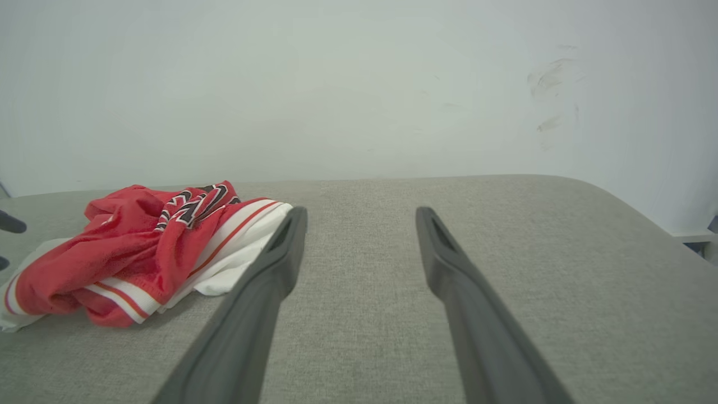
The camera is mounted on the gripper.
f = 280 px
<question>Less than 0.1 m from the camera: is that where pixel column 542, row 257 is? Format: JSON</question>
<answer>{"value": false}</answer>
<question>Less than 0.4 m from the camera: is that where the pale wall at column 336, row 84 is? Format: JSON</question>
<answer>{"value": false}</answer>
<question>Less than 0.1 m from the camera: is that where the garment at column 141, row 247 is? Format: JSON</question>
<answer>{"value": false}</answer>
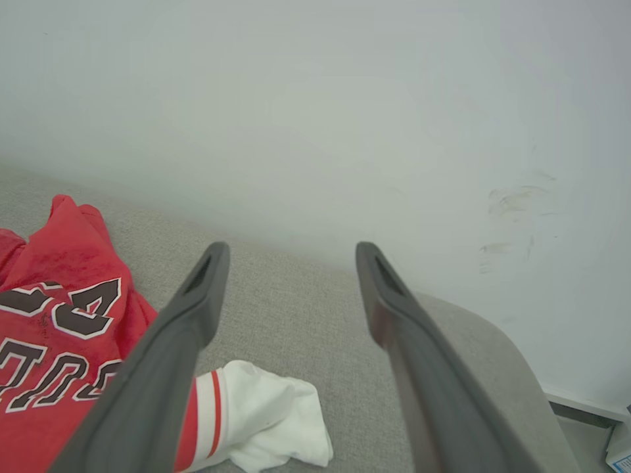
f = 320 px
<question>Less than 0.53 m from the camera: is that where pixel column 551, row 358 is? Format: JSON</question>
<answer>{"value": false}</answer>
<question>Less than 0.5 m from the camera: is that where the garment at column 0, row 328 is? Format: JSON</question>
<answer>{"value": true}</answer>
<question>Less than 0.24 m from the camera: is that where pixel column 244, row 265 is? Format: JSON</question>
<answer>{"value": false}</answer>
